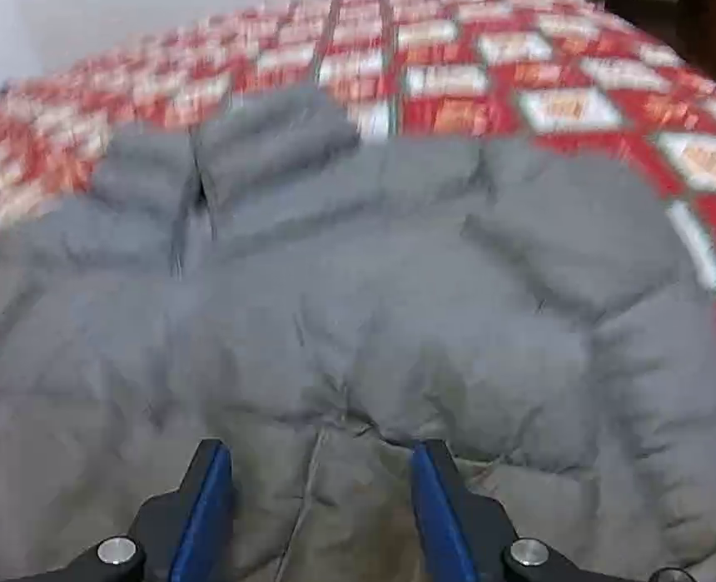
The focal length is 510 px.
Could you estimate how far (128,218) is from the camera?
0.308m

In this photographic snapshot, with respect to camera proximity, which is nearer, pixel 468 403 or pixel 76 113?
pixel 468 403

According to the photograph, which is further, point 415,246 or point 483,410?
point 415,246

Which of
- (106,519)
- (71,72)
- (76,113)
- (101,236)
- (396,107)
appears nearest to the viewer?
(106,519)

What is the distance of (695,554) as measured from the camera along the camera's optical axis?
10.5 centimetres

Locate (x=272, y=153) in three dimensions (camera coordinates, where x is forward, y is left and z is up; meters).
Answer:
(0.318, 0.053, 0.088)

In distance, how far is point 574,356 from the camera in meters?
0.161

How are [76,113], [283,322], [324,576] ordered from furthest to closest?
1. [76,113]
2. [283,322]
3. [324,576]

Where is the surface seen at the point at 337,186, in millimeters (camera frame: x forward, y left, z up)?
(307, 12, 63)

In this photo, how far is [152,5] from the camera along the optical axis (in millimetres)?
1756

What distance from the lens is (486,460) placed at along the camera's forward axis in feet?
0.486

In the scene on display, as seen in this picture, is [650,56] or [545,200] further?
[650,56]

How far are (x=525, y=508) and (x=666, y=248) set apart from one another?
0.406 feet

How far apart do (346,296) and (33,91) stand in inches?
51.94

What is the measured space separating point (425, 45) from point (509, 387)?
1.877 feet

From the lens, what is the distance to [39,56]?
182.0 centimetres

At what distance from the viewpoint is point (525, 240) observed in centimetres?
21.3

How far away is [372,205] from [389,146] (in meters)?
0.068

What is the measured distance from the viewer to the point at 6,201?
510 mm

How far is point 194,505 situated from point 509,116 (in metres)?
0.412

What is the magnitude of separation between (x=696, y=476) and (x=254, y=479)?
13.3 cm

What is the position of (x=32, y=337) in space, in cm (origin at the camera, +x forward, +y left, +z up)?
(22.3, 16.5, -2.2)

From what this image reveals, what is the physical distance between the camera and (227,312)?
0.235 meters
